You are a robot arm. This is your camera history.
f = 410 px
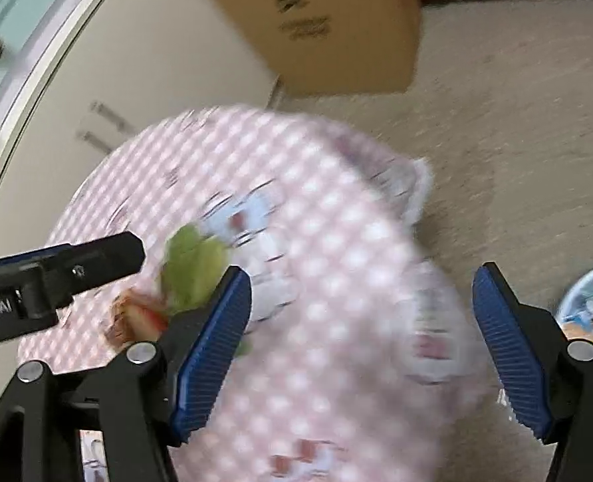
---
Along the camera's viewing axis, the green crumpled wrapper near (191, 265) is 32.7 cm out.
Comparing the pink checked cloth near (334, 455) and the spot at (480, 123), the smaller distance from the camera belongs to the pink checked cloth near (334, 455).
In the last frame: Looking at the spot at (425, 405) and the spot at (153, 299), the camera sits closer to the spot at (425, 405).
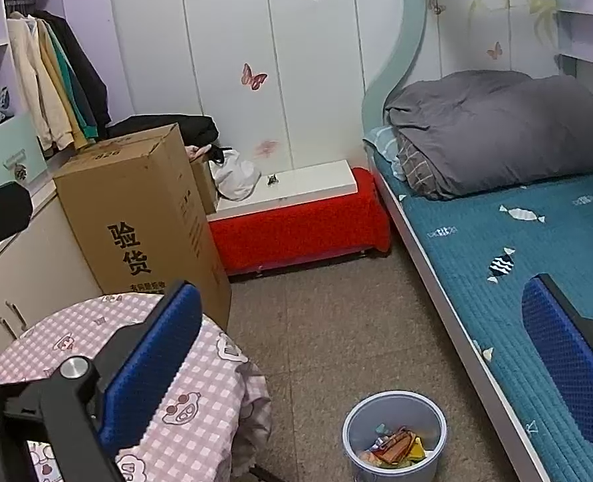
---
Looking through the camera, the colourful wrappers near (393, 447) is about 99.6 cm away.
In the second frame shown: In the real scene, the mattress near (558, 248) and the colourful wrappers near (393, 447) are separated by 75.0 cm, point to point.
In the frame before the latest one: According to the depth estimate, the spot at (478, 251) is 92.3 cm from the camera.
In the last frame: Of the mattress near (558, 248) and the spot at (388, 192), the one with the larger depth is the spot at (388, 192).
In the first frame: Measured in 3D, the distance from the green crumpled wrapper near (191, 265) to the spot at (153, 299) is 5.1 cm.
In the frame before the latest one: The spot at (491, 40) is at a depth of 107.4 cm.
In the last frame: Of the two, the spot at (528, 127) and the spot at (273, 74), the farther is the spot at (273, 74).
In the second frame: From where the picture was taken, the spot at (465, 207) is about 136.3 cm away.
